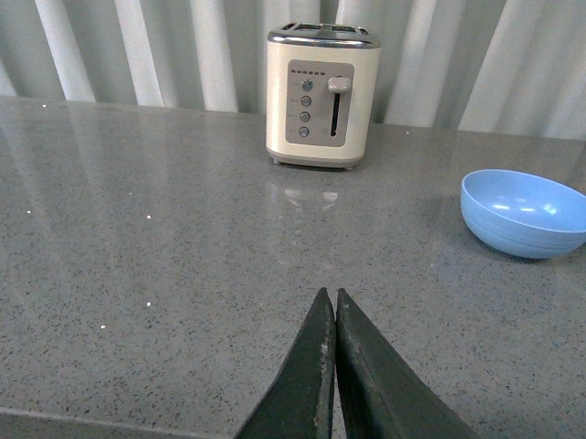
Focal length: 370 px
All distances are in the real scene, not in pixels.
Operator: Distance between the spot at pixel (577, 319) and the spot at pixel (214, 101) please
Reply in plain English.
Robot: My estimate is 721 mm.
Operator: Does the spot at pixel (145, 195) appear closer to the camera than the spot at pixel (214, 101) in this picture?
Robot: yes
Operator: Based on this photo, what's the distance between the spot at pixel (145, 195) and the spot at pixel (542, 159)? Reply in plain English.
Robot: approx 660 mm
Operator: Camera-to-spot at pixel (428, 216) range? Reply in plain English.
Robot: It's roughly 450 mm from the lens.
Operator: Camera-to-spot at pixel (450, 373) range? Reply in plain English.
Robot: I'd say 261 mm.
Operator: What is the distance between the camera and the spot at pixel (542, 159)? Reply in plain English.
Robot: It's about 641 mm away.
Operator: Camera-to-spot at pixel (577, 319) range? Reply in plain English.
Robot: It's 311 mm away.
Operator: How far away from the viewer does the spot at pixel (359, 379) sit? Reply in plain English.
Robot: 72 mm, roughly.
